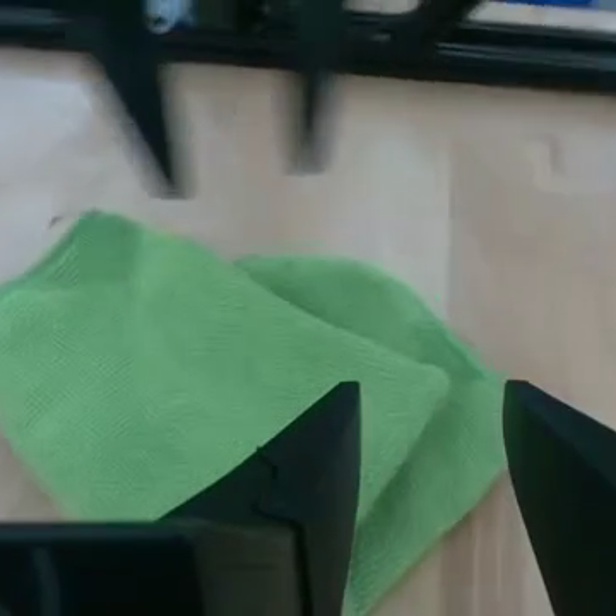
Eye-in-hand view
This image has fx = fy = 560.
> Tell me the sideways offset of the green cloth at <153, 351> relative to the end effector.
Left 94 millimetres
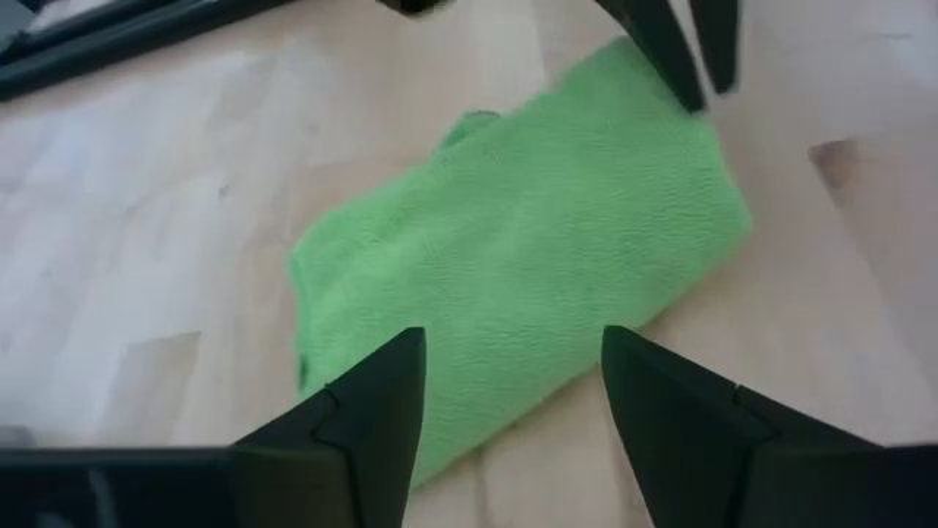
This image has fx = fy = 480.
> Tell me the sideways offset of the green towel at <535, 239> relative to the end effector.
Right 11 millimetres
